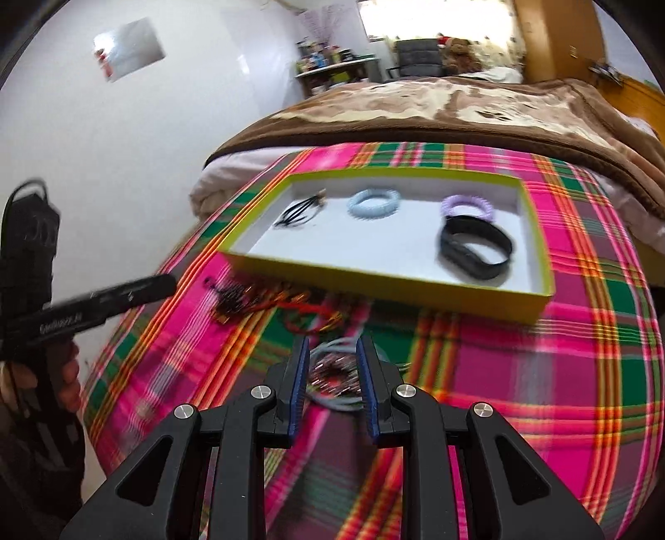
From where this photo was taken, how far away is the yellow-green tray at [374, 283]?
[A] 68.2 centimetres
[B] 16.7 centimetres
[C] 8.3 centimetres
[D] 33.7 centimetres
[B] 16.7 centimetres
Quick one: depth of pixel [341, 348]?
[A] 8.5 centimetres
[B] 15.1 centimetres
[B] 15.1 centimetres
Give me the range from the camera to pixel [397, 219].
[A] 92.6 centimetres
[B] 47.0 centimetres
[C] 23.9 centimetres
[C] 23.9 centimetres
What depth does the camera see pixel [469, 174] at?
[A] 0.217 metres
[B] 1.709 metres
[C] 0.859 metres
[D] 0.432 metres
[A] 0.217 metres
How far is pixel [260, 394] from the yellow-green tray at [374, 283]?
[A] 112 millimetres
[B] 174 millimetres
[A] 112 millimetres
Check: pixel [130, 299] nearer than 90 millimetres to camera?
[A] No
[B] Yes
[A] No
